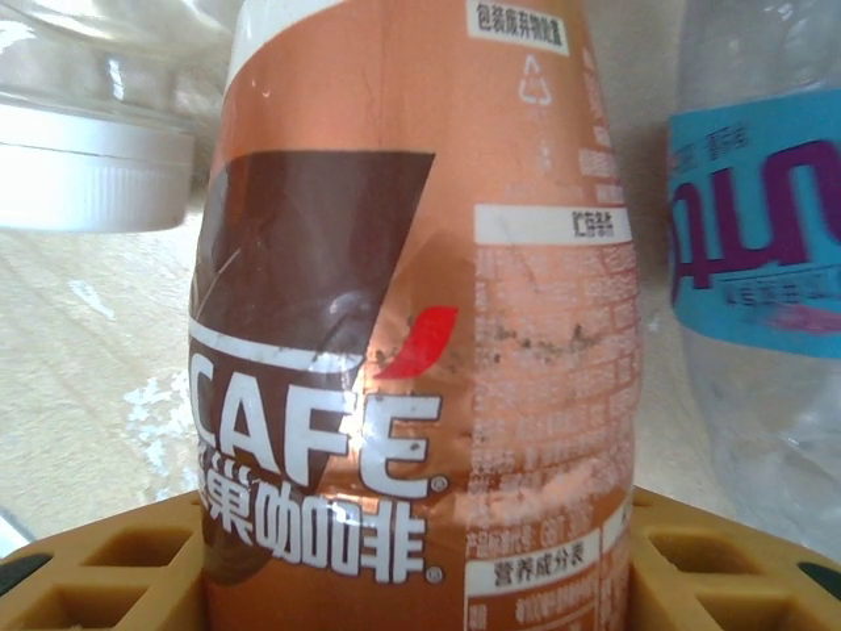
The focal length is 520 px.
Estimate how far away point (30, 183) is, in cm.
7.1
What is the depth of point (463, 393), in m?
0.052
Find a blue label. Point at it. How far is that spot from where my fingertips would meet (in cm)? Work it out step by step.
Where the fingertips would meet: pixel (421, 499), depth ~ 9.4 cm
Blue label: pixel (754, 183), depth ~ 7.5 cm
Forward = object depth - fingertip depth = 7.5 - 9.4 = -1.9 cm
Right of the fingertips ~ 4.8 cm
Down from the fingertips ~ -5.3 cm
Straight-line distance = sqrt(forward**2 + right**2 + down**2) = sqrt((-1.9)**2 + 4.8**2 + (-5.3)**2) = 7.4 cm
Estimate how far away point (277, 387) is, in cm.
5.4
